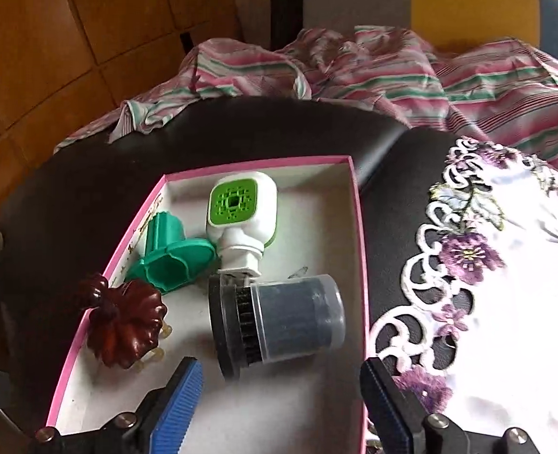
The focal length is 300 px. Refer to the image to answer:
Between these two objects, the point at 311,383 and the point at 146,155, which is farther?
the point at 146,155

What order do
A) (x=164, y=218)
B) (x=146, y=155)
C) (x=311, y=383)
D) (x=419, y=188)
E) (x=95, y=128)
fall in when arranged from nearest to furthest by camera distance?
(x=311, y=383), (x=164, y=218), (x=419, y=188), (x=146, y=155), (x=95, y=128)

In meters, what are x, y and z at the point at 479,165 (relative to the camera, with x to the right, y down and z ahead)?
(0.227, -0.081, 0.280)

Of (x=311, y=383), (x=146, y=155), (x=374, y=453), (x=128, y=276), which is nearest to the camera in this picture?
(x=374, y=453)

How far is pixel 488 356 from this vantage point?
0.459 feet

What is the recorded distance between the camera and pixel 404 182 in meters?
0.273

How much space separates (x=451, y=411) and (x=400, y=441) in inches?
3.96

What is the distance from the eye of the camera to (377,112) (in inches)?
16.26

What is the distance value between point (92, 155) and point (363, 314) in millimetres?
627

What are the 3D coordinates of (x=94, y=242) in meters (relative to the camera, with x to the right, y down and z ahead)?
(-0.217, 0.010, 0.299)

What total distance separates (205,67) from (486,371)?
739 millimetres

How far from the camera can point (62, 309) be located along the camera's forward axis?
0.234 metres

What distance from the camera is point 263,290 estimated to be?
14.7 centimetres

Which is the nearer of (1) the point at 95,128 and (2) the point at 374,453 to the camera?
(2) the point at 374,453

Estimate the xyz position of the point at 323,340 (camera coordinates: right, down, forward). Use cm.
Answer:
(2.3, 5.7, 14.0)

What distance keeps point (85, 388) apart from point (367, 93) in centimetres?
57.3

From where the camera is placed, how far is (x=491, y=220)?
0.724 feet

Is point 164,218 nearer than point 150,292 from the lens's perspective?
No

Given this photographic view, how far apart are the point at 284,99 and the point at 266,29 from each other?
1.027 meters

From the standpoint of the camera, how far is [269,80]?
58.1cm

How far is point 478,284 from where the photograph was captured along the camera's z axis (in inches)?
7.04

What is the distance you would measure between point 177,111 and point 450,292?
56.3 centimetres

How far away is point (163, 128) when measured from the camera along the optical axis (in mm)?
511
